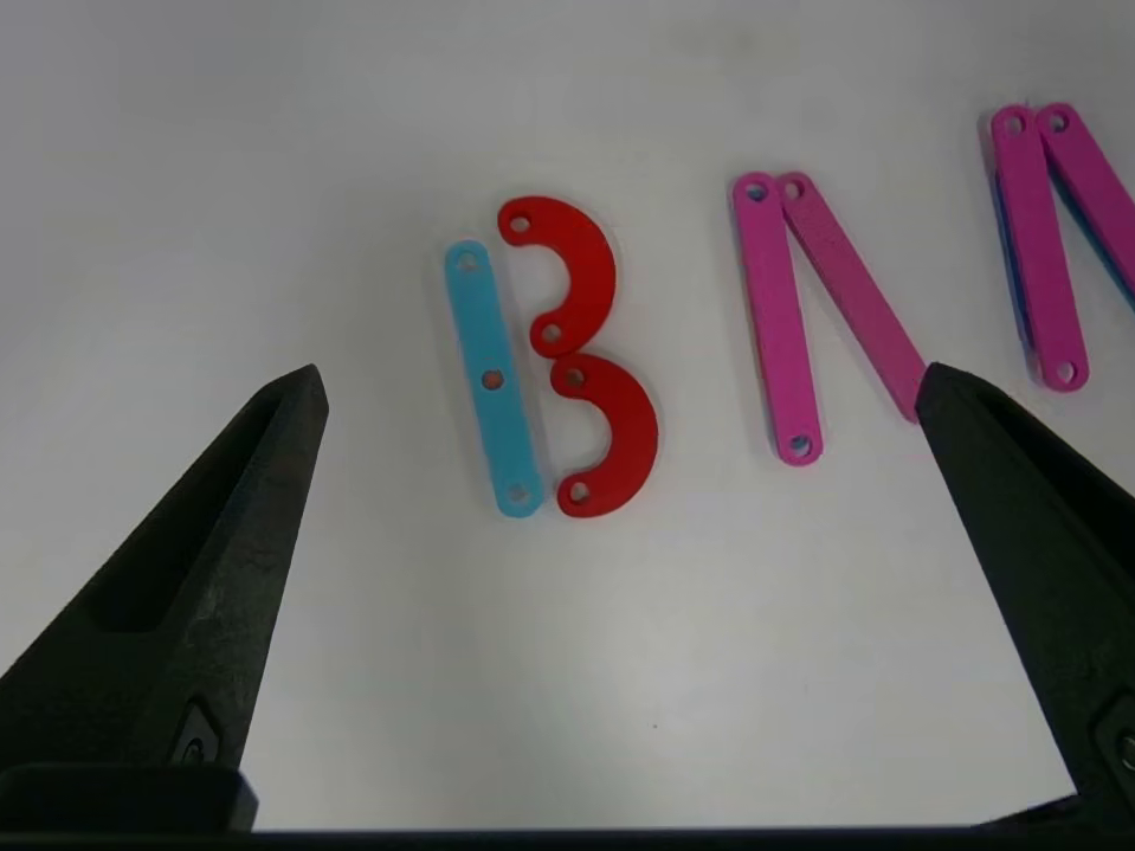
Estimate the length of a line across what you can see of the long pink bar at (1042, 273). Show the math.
Actual size: about 13.0 cm
Opposite edges: (1008, 106), (1067, 391)
Size in the image = sqrt((1067 - 1008)^2 + (391 - 106)^2) = 291 px
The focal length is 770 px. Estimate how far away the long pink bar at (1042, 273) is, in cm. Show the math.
Distance = focal length * actual size / size in the image = 770 * 13.0 / 291 = 34.4 cm
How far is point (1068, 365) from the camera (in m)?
0.338
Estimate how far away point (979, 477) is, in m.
0.104
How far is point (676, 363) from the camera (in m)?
0.340
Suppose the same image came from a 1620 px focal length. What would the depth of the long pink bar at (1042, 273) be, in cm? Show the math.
Distance = focal length * actual size / size in the image = 1620 * 13.0 / 291 = 72.4 cm
